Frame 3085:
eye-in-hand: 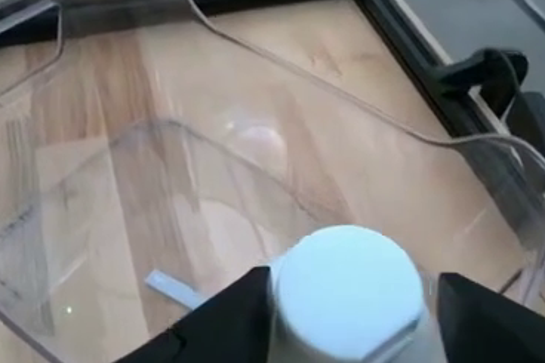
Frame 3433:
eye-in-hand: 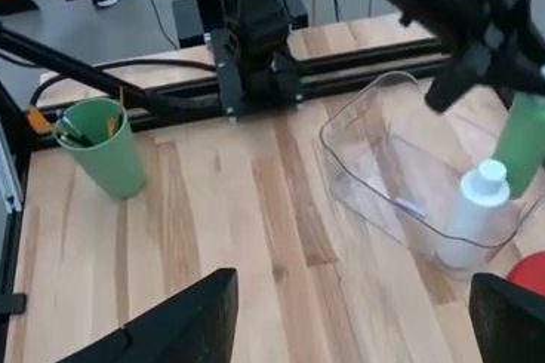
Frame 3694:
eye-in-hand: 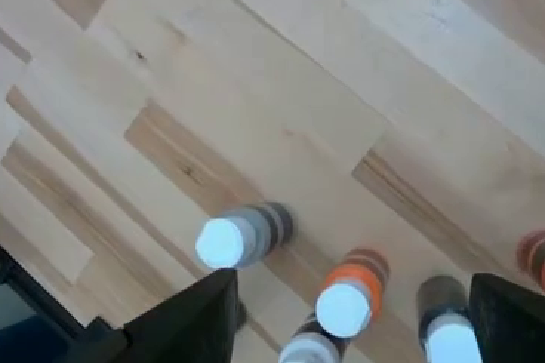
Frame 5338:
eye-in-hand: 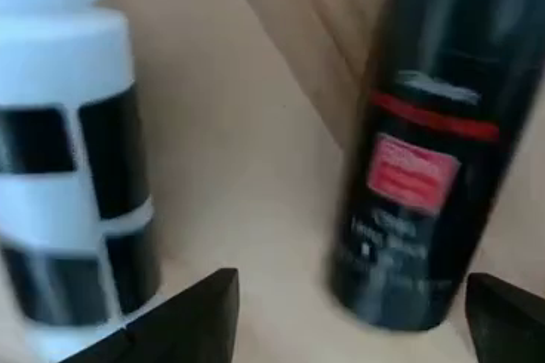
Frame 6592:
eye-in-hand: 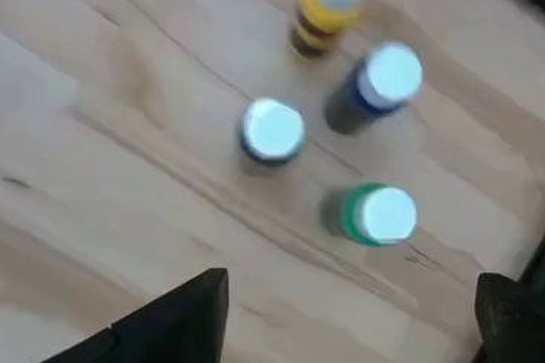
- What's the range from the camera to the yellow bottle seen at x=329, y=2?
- 9.4 in
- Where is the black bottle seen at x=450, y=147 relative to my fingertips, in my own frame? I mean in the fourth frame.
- right 0.6 in, then up 1.4 in, then back 0.3 in
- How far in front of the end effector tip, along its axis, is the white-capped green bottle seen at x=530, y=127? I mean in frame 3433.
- 14.0 in
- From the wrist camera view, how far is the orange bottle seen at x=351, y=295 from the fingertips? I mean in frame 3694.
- 5.1 in
